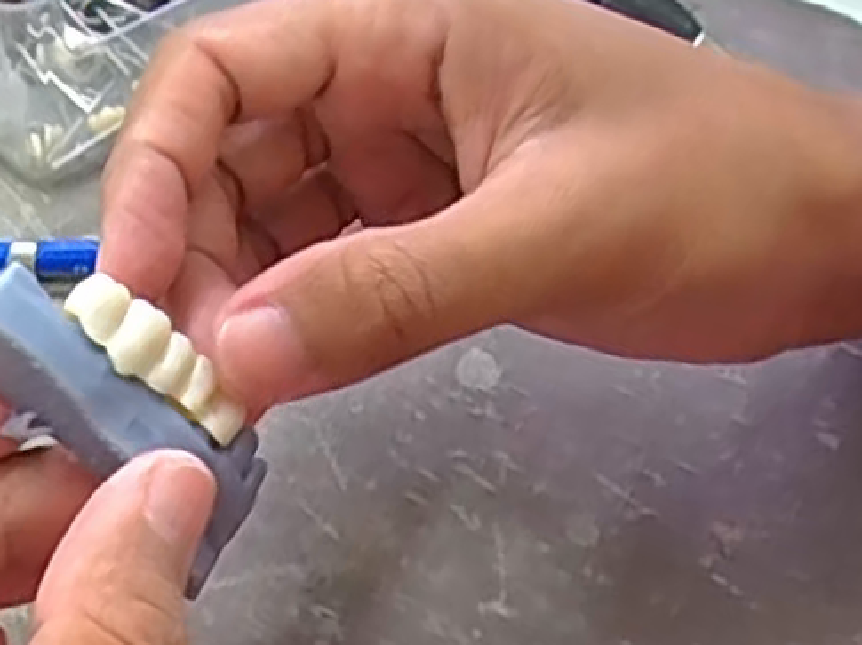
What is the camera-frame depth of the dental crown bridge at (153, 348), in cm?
16.3
